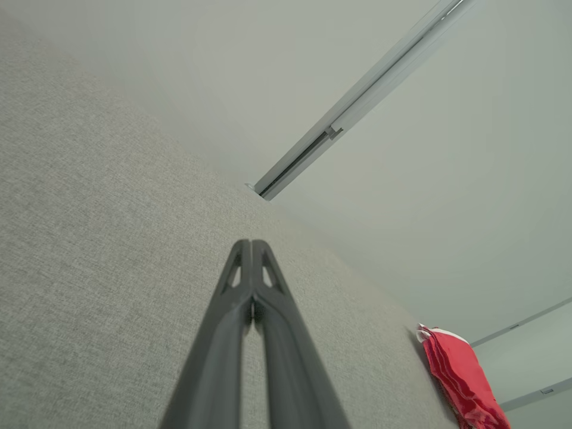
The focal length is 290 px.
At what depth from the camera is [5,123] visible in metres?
0.195

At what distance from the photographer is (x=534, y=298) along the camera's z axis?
1047 mm

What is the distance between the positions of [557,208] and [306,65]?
79.3cm

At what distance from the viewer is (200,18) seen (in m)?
0.581

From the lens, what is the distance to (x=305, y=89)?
2.221 feet

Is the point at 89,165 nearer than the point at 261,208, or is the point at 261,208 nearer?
the point at 89,165

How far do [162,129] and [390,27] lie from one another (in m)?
0.521

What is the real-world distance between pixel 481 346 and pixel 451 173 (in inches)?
32.04

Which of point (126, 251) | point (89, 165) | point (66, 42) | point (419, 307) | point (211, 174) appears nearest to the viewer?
point (126, 251)

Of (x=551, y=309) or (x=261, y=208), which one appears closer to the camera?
(x=261, y=208)

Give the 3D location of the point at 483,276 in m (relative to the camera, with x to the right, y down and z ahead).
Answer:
(0.632, 0.199, 0.984)

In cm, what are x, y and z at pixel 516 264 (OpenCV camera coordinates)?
(71.8, 15.8, 95.9)

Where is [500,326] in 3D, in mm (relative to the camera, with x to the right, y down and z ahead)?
(795, 415, 1124)

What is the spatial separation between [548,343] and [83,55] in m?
1.755

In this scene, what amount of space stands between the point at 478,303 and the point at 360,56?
917 millimetres

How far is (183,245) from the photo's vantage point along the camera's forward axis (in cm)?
24.7

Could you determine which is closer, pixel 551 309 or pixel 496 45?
pixel 496 45

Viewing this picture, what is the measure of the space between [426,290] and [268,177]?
26.22 inches

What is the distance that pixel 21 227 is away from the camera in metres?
0.157

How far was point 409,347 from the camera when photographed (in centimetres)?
49.3

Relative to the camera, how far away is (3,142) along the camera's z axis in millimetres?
183

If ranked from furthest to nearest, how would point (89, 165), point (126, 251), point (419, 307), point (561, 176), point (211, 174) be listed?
1. point (419, 307)
2. point (561, 176)
3. point (211, 174)
4. point (89, 165)
5. point (126, 251)

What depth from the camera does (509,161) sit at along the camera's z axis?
0.777 m
